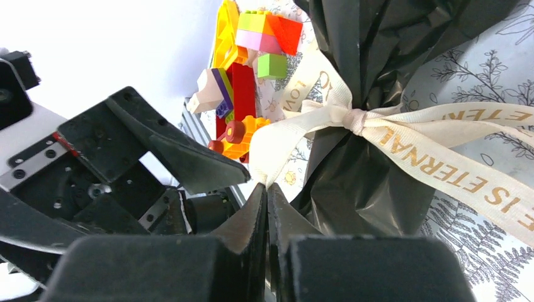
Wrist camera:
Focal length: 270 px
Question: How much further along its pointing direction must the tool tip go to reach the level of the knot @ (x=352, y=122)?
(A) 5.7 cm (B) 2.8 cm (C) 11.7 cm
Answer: B

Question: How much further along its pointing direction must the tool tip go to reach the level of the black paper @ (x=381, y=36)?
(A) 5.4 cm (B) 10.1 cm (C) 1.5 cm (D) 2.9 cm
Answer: A

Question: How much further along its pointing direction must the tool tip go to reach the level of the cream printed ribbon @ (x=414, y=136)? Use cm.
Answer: 1.1 cm

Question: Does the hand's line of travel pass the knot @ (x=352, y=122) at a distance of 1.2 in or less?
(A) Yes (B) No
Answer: B

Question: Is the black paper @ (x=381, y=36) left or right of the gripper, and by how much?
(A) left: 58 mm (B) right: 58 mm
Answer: B

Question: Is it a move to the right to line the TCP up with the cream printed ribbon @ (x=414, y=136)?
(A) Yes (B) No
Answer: A

